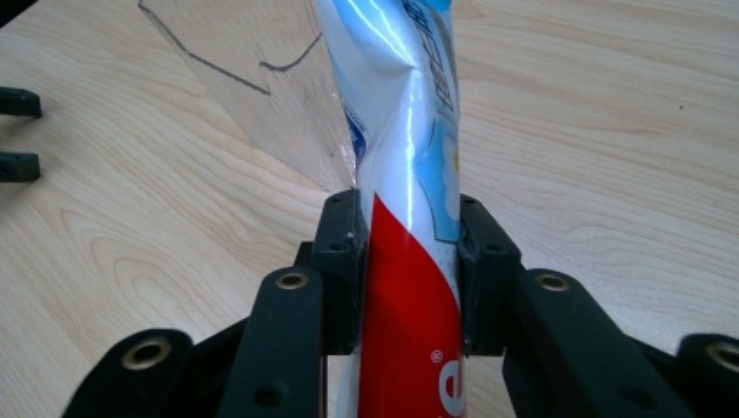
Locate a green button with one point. not found
How far into the scene is point column 384, row 295, counting from the camera? 7.7 cm
the depth at the toothpaste tube at column 410, row 216? 7.7 cm
Where along the depth axis is point column 718, row 138, counting from the camera? 19.8 cm
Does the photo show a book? no
